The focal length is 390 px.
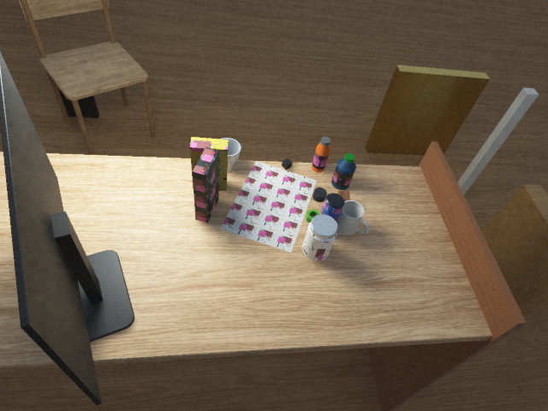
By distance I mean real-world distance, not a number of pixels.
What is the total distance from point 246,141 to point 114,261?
1780 mm

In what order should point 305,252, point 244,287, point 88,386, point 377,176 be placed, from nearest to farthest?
point 88,386
point 244,287
point 305,252
point 377,176

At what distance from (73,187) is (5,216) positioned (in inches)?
6.76

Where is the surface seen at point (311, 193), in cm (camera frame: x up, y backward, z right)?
(4.0, -123.1, 12.0)

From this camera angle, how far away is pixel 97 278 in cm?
94.2

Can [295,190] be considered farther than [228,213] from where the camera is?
Yes

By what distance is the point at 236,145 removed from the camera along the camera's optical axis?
122.3cm

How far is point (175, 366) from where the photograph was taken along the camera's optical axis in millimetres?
1720

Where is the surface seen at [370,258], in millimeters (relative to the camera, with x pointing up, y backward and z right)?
(-150, -1099, 277)

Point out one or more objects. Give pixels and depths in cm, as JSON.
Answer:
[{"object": "monitor", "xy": [54, 253], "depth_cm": 68.5}, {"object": "mug", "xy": [351, 223], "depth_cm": 109.5}, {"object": "jar", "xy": [319, 237], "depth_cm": 99.0}, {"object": "bottle", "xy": [343, 172], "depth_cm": 119.4}]

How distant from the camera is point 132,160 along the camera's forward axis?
1232 mm

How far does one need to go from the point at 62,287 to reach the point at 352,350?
1.479 meters

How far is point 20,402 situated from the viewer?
1.583m

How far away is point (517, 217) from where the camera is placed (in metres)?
1.954

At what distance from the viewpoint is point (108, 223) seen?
1.080 meters

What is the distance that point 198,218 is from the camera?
1110mm

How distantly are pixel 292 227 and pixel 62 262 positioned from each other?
0.597 meters

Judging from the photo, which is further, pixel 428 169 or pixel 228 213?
pixel 428 169
